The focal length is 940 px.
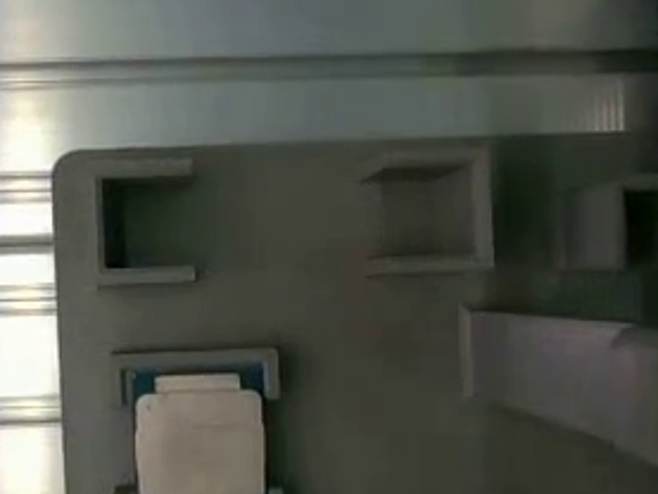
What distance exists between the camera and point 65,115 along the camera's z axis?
1.062 feet

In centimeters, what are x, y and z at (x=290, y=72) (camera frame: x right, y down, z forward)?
(-1.4, -6.2, 33.9)

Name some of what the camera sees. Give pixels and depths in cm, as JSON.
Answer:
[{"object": "cpu", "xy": [198, 442], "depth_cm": 30.8}]

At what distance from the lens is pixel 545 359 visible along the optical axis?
0.27m

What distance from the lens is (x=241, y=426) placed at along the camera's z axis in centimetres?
31.1

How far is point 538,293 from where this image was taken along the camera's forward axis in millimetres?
346

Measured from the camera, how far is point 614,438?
8.66 inches

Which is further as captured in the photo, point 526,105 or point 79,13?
point 526,105

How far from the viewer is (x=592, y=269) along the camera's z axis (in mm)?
326

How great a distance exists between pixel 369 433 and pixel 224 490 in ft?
0.18

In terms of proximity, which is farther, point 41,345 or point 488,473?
point 488,473

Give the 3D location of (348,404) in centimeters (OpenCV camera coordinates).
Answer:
(0.6, 5.6, 33.2)

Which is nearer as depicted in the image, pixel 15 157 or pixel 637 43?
pixel 15 157

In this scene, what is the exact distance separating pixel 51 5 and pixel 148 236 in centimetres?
8.8

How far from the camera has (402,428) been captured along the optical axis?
33.5cm

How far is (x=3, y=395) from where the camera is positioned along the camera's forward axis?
0.32 meters

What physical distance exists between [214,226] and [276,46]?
0.224ft

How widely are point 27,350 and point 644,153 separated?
0.23 metres
